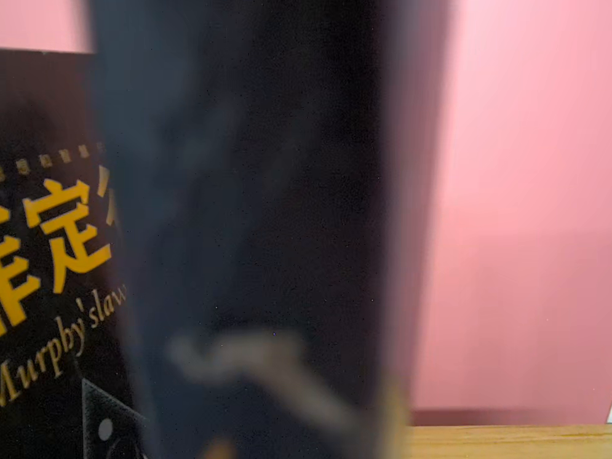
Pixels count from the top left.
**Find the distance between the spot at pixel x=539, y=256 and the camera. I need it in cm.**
Approximately 36.6 cm

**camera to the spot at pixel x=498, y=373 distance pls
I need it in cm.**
Approximately 39.7 cm

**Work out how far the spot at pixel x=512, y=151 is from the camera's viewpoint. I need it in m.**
Approximately 0.346 m

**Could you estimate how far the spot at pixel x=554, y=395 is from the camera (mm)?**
Approximately 399 mm

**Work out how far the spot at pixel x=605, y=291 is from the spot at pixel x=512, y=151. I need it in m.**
Approximately 0.150 m

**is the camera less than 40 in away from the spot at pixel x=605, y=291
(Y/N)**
Y

